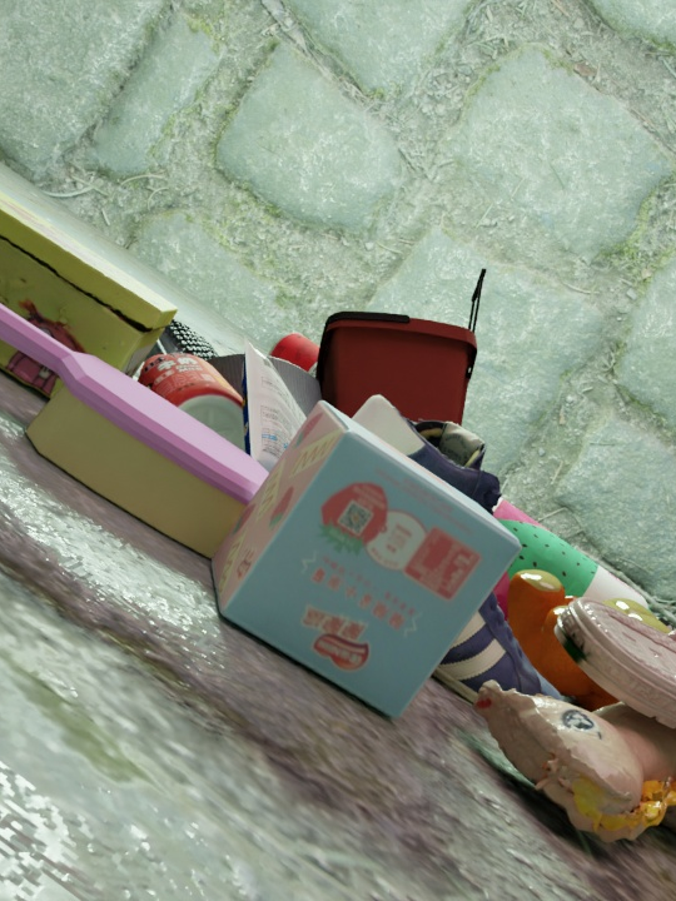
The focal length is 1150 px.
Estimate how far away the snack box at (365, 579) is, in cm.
50.7
